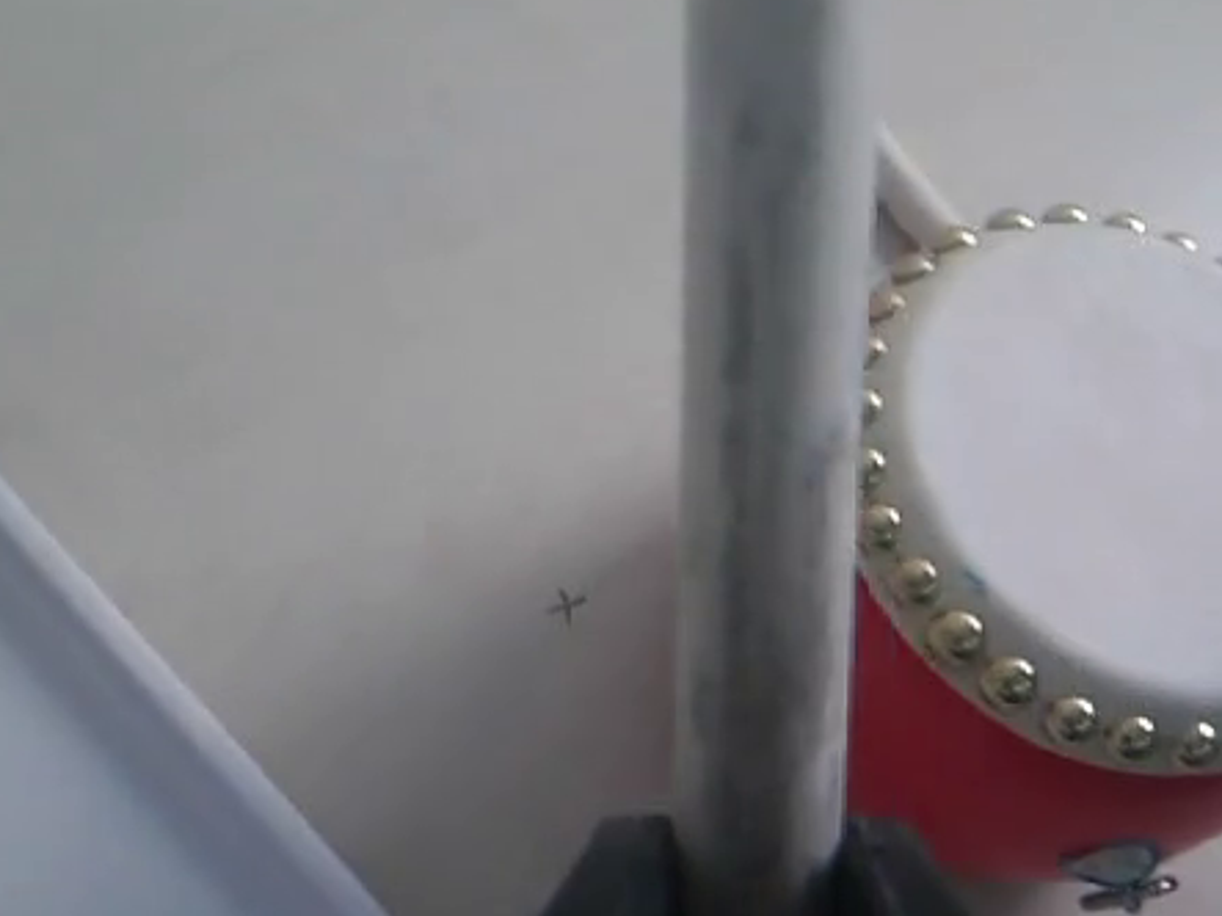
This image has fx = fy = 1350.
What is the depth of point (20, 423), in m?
0.310
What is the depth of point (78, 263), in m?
0.330
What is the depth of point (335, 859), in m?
0.281
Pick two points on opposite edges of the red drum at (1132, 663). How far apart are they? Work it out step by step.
Real size ≈ 13.8 cm
Opposite edges: (1124, 906), (1149, 230)
Apparent size = √((1149 - 1124)² + (906 - 230)²) = 676 px
